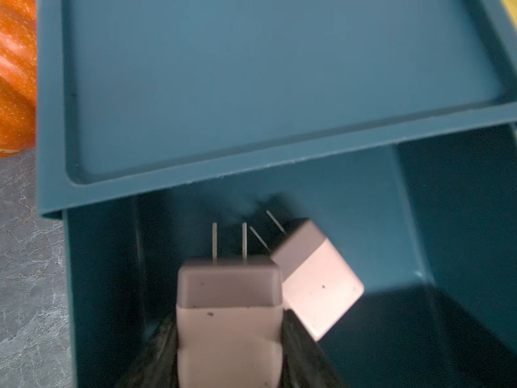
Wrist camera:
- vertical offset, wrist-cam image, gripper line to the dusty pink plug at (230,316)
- 17mm up.
